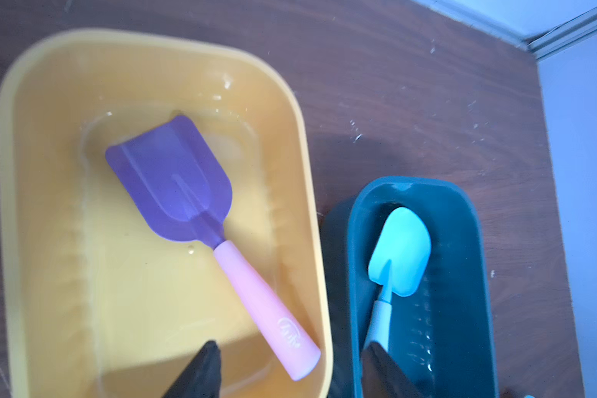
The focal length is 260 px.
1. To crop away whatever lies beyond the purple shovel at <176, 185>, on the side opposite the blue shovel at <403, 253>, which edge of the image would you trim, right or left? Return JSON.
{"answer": "left"}
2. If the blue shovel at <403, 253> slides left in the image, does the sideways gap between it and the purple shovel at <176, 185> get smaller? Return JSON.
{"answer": "yes"}
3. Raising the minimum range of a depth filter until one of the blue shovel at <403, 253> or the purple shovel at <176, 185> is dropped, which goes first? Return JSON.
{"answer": "the purple shovel"}
